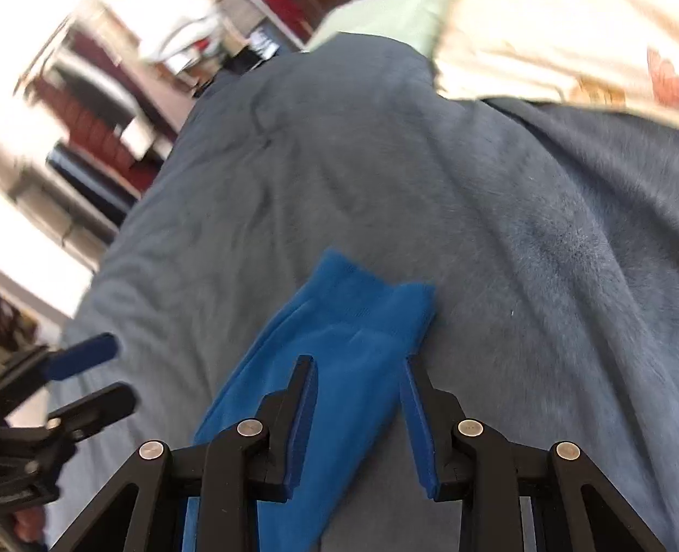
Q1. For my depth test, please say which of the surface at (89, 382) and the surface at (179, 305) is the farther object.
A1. surface at (89, 382)

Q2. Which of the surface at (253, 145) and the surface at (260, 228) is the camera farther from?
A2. surface at (253, 145)

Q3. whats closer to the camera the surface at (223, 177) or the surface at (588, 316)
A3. surface at (588, 316)

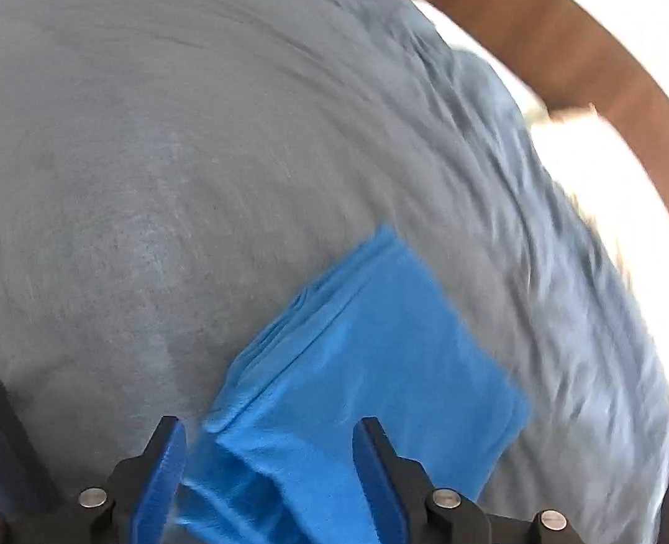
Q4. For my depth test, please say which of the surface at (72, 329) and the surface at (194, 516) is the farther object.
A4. surface at (72, 329)

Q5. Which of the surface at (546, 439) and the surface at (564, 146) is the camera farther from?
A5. surface at (564, 146)

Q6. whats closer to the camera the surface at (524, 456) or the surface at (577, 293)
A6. surface at (524, 456)

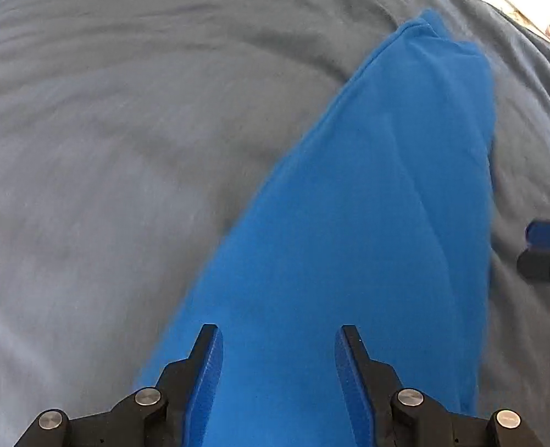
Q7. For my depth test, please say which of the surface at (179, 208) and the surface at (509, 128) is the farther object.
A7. surface at (509, 128)

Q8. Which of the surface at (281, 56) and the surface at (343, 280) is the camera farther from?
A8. surface at (281, 56)

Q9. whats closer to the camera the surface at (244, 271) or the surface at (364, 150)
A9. surface at (244, 271)

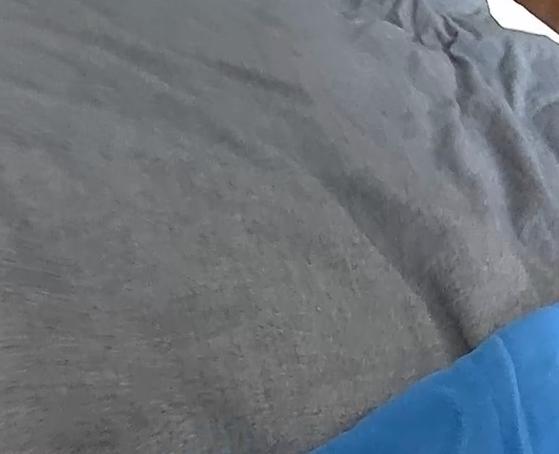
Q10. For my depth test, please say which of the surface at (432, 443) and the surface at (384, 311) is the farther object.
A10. surface at (384, 311)

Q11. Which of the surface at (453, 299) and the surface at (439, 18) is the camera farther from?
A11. surface at (439, 18)

